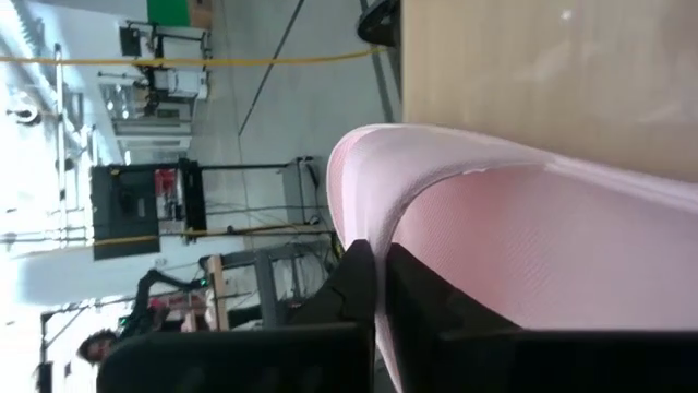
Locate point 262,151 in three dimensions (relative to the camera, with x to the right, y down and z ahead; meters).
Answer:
(-0.959, -0.521, 3.792)

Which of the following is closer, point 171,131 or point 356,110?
point 356,110

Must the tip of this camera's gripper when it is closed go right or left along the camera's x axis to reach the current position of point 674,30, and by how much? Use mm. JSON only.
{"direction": "right", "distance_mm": 100}

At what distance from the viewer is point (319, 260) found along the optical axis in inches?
103.98

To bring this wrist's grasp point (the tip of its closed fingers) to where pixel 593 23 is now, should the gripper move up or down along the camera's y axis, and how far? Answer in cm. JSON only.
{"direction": "up", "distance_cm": 8.9}

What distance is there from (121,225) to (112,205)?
13.2 centimetres

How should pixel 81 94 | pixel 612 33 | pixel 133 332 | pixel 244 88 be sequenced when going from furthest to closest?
pixel 81 94 > pixel 244 88 > pixel 133 332 > pixel 612 33

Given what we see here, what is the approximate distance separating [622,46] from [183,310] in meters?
2.783

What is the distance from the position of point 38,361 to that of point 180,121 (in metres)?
4.318

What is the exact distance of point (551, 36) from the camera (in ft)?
0.493

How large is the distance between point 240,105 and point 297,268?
8.532ft

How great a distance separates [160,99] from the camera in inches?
229.55

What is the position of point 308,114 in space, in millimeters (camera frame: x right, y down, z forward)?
(-339, -666, 2747)

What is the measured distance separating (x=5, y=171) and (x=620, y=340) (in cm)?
591.2

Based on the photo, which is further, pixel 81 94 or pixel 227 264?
pixel 81 94

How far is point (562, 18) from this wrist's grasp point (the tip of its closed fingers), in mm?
129

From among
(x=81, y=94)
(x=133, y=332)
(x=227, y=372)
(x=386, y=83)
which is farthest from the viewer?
(x=81, y=94)

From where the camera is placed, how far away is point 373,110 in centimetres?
199.2

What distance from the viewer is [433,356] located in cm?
6.2

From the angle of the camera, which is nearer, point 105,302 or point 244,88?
point 105,302

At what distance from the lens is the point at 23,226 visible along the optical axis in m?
4.149

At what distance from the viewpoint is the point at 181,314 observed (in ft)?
8.019

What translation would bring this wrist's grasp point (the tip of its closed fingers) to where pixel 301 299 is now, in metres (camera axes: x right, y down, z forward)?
(-0.364, 0.687, 2.387)

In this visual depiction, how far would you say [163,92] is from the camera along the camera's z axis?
5908mm

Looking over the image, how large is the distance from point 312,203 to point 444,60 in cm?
260.7

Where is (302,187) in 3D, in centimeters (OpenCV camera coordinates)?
(-37.6, -9.6, 271.6)

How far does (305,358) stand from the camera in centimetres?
3.6
